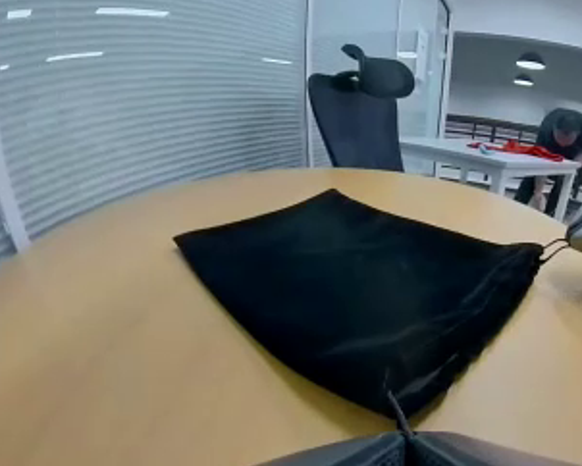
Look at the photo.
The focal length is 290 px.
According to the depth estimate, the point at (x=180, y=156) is 35.7 inches from the camera.
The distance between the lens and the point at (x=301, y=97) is 50.6 inches.
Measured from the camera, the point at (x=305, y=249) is 11.8 inches away.
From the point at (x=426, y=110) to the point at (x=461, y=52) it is 76.0 inches.
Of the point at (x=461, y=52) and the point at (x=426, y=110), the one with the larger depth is the point at (x=461, y=52).
